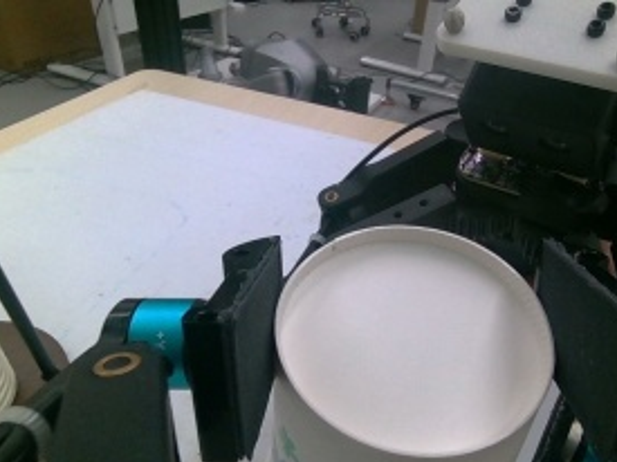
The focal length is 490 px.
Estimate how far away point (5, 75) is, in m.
2.112
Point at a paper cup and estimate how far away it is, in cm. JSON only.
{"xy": [416, 350], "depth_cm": 8.2}
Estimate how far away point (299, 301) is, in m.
0.088
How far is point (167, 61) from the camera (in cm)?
130.0
